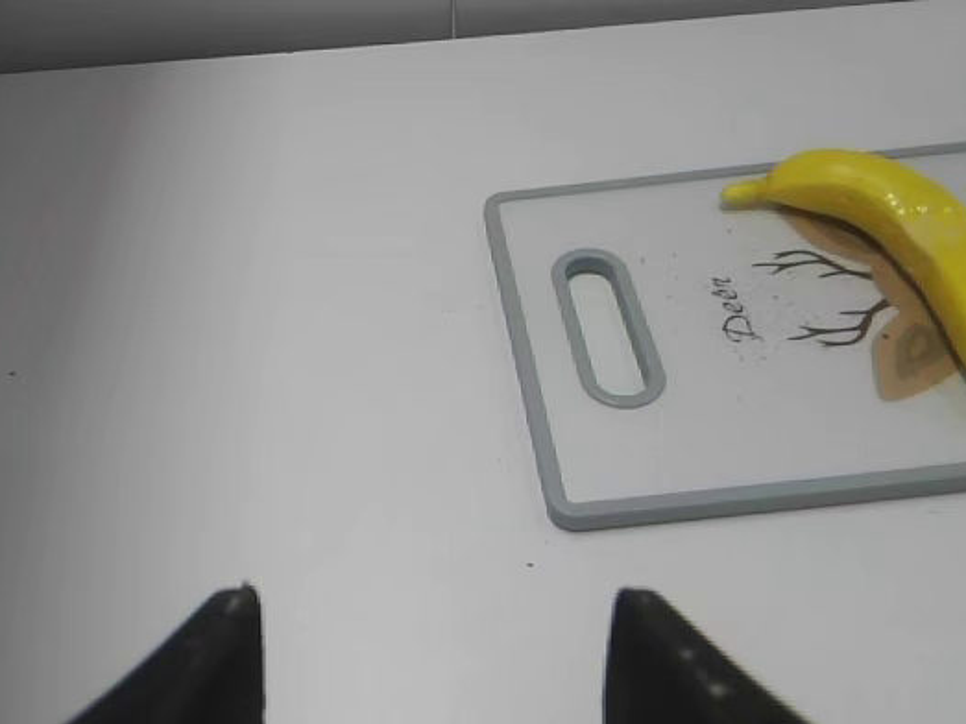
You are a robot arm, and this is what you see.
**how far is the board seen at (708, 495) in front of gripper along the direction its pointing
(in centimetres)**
25.1 centimeters.

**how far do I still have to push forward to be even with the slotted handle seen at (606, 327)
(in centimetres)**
34.5 centimeters.

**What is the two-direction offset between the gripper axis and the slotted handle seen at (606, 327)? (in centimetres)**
Right by 9.2 centimeters, down by 4.6 centimeters.

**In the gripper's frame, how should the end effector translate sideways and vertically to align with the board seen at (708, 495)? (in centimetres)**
Right by 12.1 centimeters, down by 9.5 centimeters.

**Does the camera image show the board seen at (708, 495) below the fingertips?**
No.

